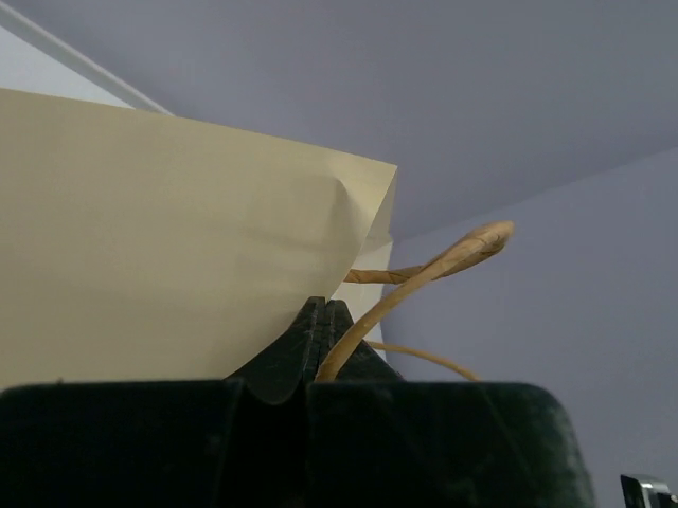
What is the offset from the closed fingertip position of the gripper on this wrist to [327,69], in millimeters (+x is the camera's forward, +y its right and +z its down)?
(390, -13, -265)

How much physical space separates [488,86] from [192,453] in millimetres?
656

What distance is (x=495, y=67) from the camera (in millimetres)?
558

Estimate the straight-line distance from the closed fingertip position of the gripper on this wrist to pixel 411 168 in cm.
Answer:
65.9

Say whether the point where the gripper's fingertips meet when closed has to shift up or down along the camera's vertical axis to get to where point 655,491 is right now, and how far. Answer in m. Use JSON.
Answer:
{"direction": "down", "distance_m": 0.193}

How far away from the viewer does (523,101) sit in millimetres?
623

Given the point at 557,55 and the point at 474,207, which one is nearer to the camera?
the point at 557,55

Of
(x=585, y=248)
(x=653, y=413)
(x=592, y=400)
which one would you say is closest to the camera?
(x=653, y=413)

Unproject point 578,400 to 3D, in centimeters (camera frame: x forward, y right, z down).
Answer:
(76.3, 44.1, 26.2)

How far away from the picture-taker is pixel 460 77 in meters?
0.571

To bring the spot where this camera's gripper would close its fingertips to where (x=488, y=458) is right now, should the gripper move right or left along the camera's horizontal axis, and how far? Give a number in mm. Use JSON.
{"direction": "right", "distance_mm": 17}

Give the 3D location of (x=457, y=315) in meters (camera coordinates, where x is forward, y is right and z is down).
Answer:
(0.933, 0.259, 0.126)

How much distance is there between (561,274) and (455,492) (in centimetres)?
92.3

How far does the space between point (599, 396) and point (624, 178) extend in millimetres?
429

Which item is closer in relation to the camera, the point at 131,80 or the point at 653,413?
the point at 131,80

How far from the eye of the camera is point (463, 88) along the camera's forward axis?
0.590 meters

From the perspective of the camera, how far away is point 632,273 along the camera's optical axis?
2.521 feet

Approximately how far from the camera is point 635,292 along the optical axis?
0.758 m

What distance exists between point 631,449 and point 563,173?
51.3cm

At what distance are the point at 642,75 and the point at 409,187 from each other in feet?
1.309

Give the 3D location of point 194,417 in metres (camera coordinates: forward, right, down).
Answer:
(0.033, -0.012, 0.012)

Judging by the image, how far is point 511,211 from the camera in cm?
93.2

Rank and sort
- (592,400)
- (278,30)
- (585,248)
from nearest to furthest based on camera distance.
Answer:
(278,30), (592,400), (585,248)

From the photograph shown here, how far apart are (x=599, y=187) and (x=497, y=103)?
37.6 centimetres

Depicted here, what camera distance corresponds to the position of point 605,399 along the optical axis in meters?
0.742

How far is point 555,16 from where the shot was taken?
493mm

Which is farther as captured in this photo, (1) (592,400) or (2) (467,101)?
(1) (592,400)
